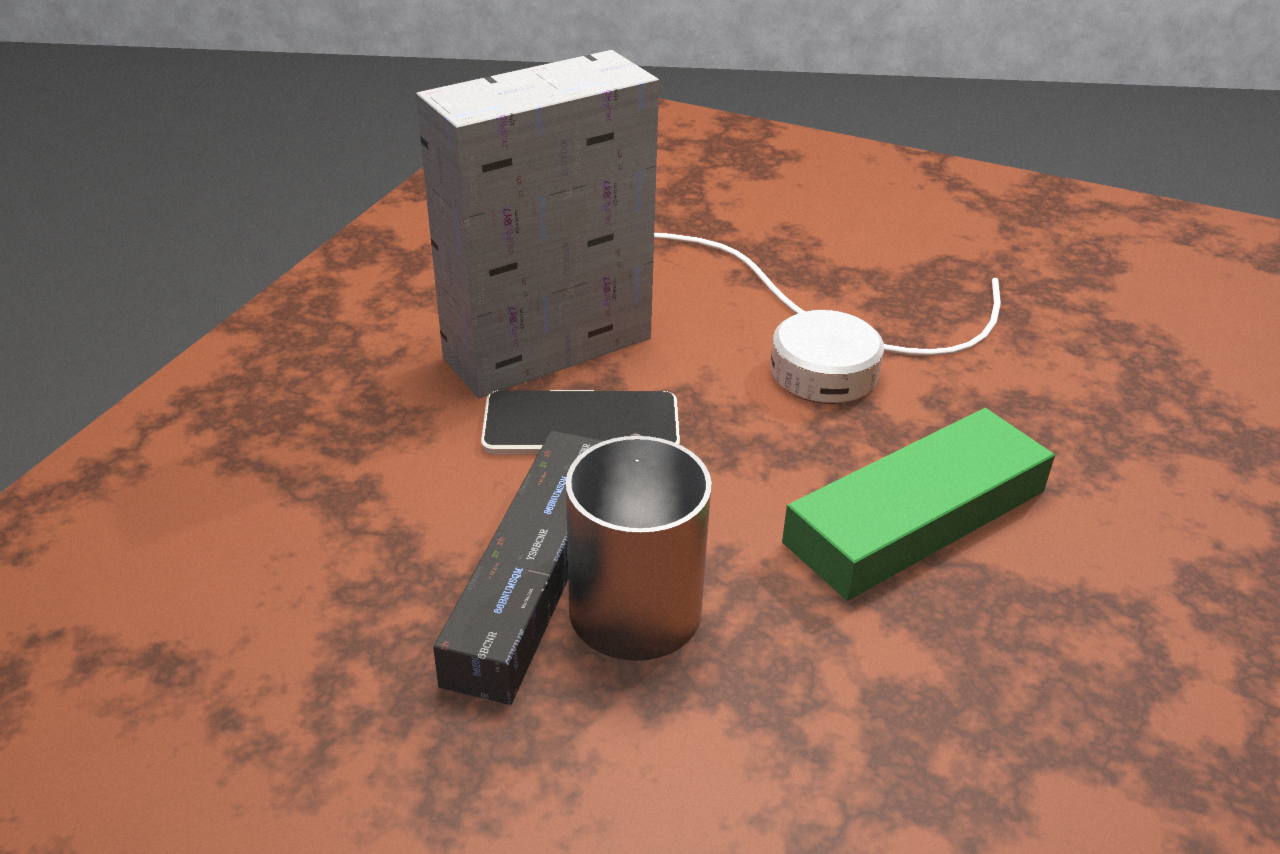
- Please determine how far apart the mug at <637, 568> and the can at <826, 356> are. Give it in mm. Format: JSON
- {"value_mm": 306}
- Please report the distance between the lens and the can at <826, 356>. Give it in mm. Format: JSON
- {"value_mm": 894}
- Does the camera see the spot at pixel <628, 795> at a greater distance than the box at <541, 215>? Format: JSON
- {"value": false}
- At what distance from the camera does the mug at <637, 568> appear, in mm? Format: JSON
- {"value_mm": 657}
